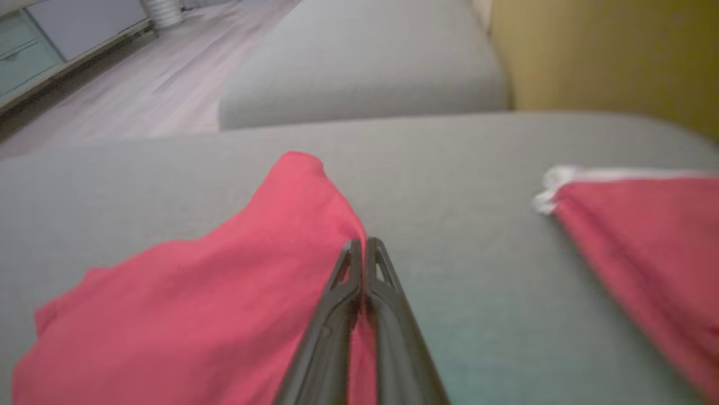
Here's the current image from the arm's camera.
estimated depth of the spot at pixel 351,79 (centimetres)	46.9
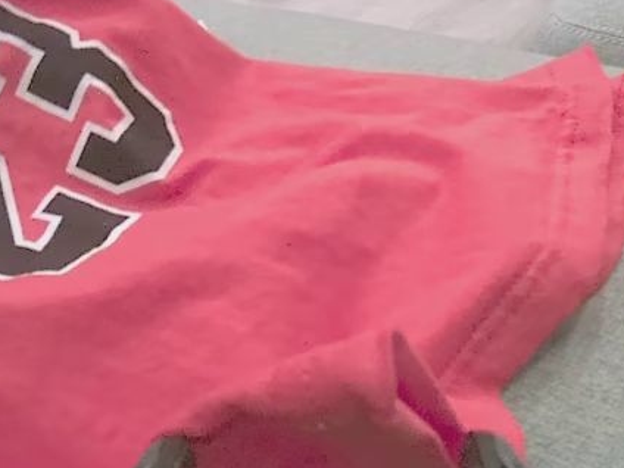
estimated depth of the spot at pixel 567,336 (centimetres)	18.5
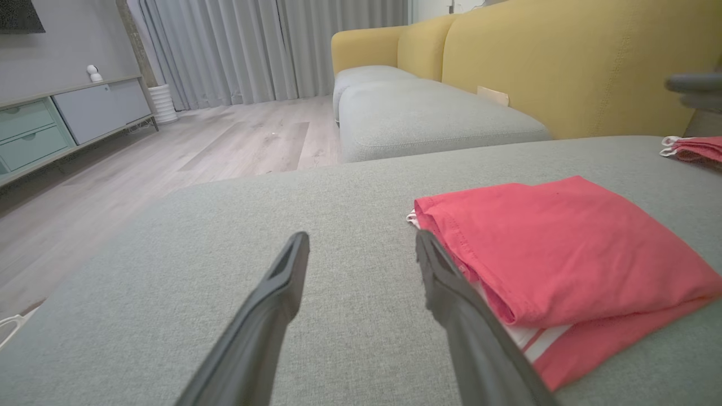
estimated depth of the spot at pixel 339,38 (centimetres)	258.3
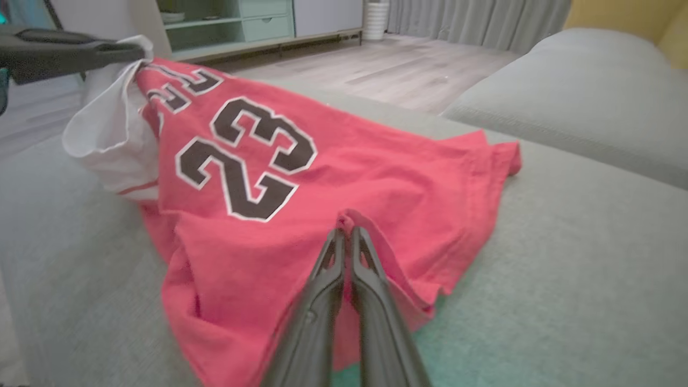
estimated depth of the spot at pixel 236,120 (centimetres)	19.8
